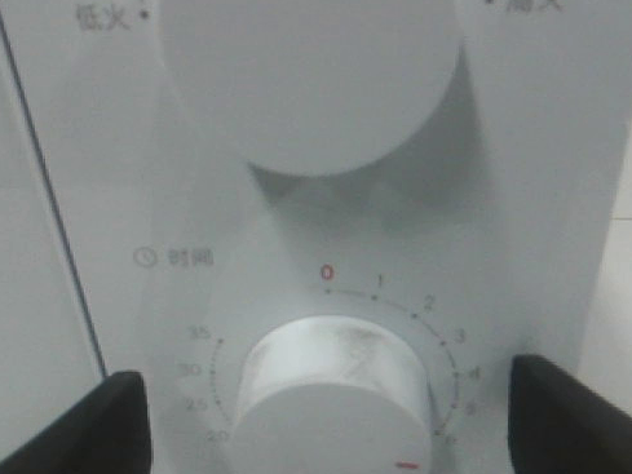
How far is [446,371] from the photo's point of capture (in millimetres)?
121

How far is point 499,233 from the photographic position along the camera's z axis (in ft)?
0.34

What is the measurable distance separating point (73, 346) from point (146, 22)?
0.06 metres

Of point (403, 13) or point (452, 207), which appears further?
point (452, 207)

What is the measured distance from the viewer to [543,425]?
4.02 inches

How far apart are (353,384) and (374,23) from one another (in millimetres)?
57

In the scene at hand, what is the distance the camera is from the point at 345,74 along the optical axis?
78 mm

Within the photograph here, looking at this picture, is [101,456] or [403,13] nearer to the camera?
[403,13]

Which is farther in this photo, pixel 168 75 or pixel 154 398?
pixel 154 398

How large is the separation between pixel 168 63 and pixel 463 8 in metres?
0.04

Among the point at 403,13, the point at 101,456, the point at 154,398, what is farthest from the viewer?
the point at 154,398

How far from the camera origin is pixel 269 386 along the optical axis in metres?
0.11

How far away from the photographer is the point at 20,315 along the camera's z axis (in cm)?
11.9

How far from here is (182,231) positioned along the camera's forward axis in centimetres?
10.7

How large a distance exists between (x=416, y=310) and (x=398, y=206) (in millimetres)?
22

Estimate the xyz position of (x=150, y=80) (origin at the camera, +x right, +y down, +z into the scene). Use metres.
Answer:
(-0.024, -0.022, 0.093)

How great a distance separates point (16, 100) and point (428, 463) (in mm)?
89

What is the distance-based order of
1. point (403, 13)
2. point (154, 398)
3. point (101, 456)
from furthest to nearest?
point (154, 398) > point (101, 456) > point (403, 13)

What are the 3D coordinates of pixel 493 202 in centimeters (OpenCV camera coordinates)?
(2.8, -0.6, 10.2)

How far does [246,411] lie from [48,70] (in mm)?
61

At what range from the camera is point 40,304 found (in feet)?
0.39

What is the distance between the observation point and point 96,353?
0.404 feet

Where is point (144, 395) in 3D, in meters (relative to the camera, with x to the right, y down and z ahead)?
(-0.031, 0.028, 0.116)
